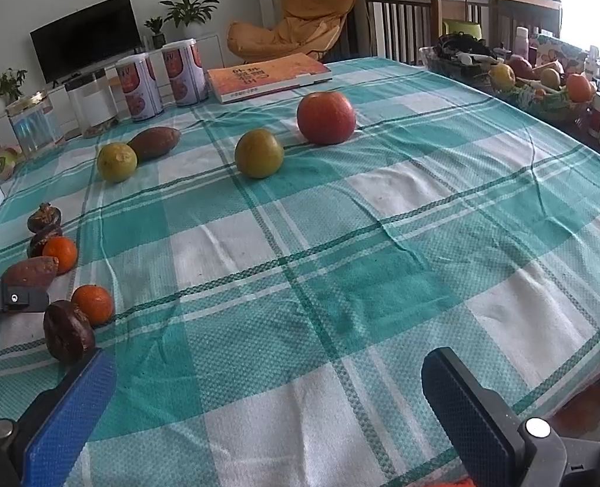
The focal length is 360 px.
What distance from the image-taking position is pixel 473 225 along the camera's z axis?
0.887 ft

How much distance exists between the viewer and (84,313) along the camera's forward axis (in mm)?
204

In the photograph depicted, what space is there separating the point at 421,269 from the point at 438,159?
0.17m

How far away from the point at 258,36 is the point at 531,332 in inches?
88.53

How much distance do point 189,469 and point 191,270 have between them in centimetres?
15.2

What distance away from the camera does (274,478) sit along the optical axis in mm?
147

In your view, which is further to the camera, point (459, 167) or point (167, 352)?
point (459, 167)

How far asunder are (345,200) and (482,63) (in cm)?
70.5

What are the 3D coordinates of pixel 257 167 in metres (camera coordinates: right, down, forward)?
(-0.041, -0.075, 0.346)

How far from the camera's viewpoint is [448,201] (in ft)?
0.98

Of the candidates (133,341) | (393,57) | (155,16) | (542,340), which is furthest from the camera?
(155,16)

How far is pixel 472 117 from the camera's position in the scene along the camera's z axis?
0.44m

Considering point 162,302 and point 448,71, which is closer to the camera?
point 162,302

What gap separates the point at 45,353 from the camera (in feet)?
0.69

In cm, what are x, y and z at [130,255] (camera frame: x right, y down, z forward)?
(-14.7, 1.0, 29.0)

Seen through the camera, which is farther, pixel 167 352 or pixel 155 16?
pixel 155 16

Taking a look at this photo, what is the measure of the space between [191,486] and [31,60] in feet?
10.67

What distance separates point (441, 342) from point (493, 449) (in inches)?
5.46

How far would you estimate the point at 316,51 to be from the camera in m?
1.77

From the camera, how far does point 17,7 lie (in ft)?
5.71

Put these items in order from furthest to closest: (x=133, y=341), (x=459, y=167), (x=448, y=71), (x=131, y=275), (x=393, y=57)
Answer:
1. (x=393, y=57)
2. (x=448, y=71)
3. (x=459, y=167)
4. (x=131, y=275)
5. (x=133, y=341)

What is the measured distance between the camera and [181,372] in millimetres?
200

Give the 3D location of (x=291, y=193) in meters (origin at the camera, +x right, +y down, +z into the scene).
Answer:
(-0.007, -0.046, 0.334)
